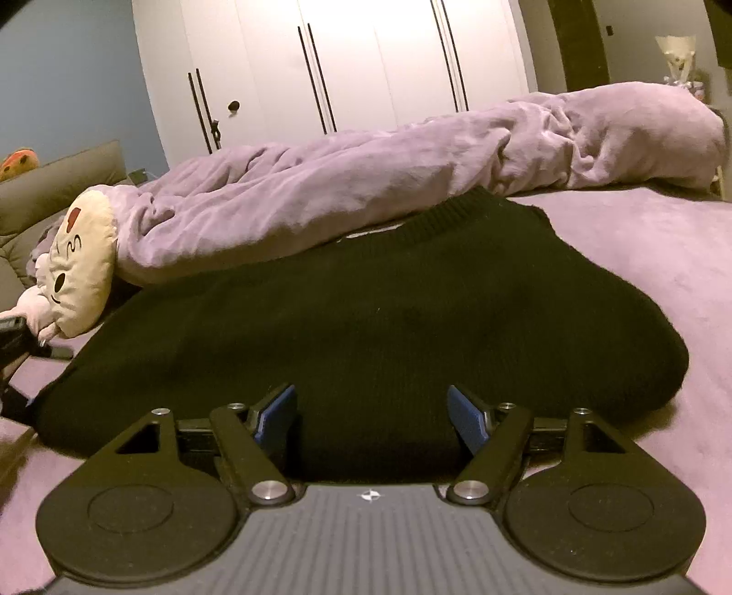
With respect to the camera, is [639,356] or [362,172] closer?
[639,356]

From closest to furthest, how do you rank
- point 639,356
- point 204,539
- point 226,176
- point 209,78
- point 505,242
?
point 204,539, point 639,356, point 505,242, point 226,176, point 209,78

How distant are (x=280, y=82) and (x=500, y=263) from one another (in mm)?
2114

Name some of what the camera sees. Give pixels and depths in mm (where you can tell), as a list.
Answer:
- rolled lilac blanket (366, 183): 449 mm
- round cream cushion (83, 261): 440 mm
- black sweater (366, 311)
- mauve bed sheet (641, 256): 242 mm

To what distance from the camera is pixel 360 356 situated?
164 millimetres

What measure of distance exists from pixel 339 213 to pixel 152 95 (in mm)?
2412

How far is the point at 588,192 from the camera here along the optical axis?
416 millimetres

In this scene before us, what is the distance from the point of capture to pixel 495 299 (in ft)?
0.572

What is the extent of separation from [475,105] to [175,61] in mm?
2008

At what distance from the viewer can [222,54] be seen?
5.178ft

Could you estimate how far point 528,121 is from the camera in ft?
1.465

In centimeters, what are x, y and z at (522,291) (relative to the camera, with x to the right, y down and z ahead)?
(8.2, -0.9, 17.3)

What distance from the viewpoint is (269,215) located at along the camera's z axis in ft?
1.480

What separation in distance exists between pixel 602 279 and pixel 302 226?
38.0 cm

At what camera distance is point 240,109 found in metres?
1.795

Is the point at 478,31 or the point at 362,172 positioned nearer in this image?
the point at 362,172

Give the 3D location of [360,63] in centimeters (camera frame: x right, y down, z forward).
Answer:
(-5.9, -142.2, 161.4)

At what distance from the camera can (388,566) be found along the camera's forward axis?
0.039 meters
